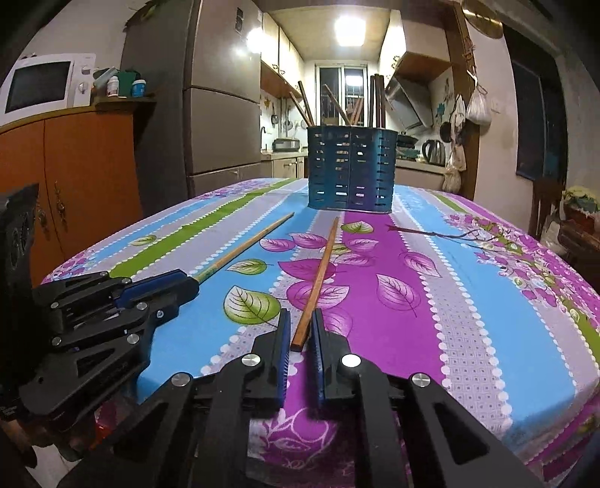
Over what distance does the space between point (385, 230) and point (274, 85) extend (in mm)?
2729

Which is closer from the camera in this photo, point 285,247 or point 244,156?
point 285,247

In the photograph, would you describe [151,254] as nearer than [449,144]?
Yes

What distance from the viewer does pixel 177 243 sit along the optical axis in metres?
0.257

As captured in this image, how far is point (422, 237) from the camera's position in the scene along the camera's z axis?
26.6 cm

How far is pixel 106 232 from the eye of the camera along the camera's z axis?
62.6 centimetres

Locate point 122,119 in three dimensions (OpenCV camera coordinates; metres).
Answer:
(-0.671, -0.515, 0.566)

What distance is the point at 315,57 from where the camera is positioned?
2.480 meters

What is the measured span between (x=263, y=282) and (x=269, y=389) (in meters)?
0.115

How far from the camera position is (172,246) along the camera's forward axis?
24.7 cm

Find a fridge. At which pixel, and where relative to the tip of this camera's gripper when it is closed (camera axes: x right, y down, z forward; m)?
(221, 113), offset (-0.326, -0.638, 0.675)

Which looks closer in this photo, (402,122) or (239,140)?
(239,140)

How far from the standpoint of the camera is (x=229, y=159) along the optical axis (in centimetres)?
94.0

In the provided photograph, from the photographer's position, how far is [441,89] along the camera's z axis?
4.190ft

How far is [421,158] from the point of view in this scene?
61.45 inches

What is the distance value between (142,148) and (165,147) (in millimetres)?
165

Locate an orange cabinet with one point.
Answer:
(68,169)

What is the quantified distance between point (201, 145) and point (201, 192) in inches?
7.30

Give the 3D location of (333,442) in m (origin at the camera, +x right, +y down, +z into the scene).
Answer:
(0.014, 0.074, 0.068)
